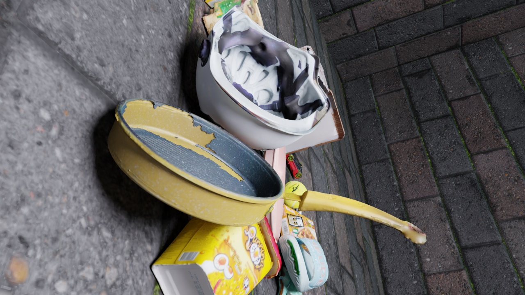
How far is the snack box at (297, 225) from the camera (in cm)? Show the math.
Edges: (281, 230), (315, 231)
Actual span ≈ 8.1 cm
Span in the image = √((315 - 281)² + (231 - 230)²) = 34 px
Focal length ≈ 380 px
Depth = focal length · actual span / span in the image = 380 · 8.1 / 34 = 90.5 cm
